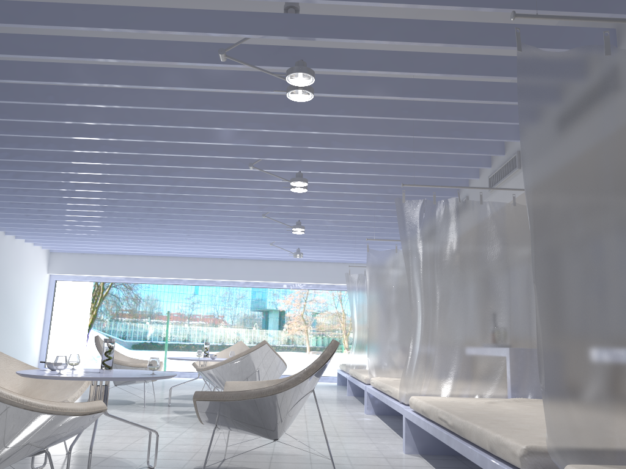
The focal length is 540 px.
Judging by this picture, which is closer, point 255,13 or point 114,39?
point 255,13

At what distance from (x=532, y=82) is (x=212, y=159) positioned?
398 centimetres

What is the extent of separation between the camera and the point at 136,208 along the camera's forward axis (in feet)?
24.7

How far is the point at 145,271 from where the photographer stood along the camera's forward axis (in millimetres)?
11238

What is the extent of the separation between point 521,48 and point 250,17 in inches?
66.4

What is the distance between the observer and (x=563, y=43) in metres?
3.16

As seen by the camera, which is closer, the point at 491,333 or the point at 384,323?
the point at 491,333

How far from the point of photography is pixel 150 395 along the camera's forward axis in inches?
285

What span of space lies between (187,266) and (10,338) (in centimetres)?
345

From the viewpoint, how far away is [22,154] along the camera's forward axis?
5.47m

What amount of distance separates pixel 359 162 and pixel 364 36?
6.92 feet

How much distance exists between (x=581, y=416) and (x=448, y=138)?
123 inches

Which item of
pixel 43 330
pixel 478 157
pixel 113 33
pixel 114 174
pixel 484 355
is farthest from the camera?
pixel 43 330

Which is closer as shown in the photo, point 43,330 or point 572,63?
point 572,63

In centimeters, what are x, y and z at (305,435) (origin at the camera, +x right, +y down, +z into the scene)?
(-6, 164, 443)

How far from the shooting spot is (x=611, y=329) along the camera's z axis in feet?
6.00

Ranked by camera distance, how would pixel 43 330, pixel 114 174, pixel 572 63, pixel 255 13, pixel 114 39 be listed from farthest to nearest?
1. pixel 43 330
2. pixel 114 174
3. pixel 114 39
4. pixel 255 13
5. pixel 572 63

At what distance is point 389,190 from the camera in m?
6.24

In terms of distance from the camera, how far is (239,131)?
15.9 feet

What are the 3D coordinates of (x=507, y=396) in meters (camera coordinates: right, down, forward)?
(1.40, 1.16, 3.90)

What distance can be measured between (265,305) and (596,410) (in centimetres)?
1141

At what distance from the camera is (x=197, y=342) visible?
12.7 meters

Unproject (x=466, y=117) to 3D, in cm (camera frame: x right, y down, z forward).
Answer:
(118, -90, 418)
